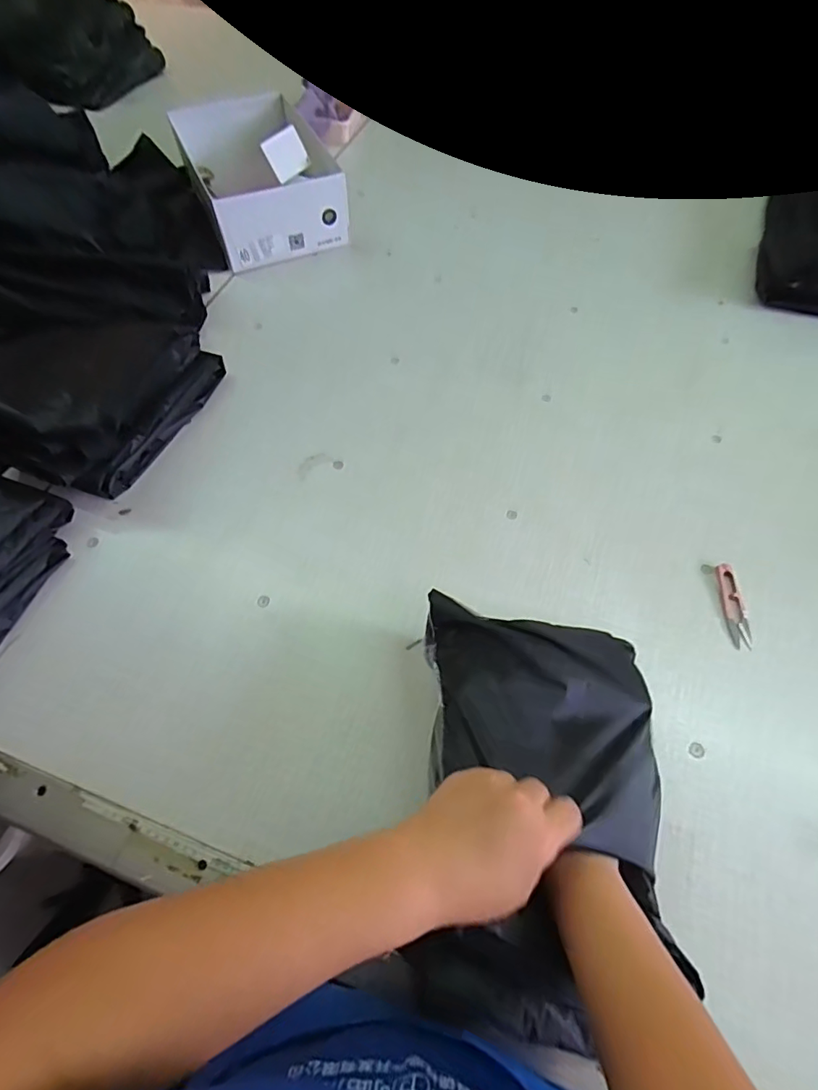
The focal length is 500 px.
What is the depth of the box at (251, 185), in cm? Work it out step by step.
Edge pixels: (233, 97), (294, 259)
Actual size ≈ 34.1 cm
Apparent size = √((294 − 233)² + (259 − 97)²) = 173 px
Depth = focal length × actual size / apparent size = 500 × 34.1 / 173 = 98.6 cm
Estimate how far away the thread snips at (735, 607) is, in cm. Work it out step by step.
Edge pixels: (721, 563), (743, 648)
Actual size ≈ 10.3 cm
Apparent size = √((743 − 721)² + (648 − 563)²) = 88 px
Depth = focal length × actual size / apparent size = 500 × 10.3 / 88 = 58.5 cm
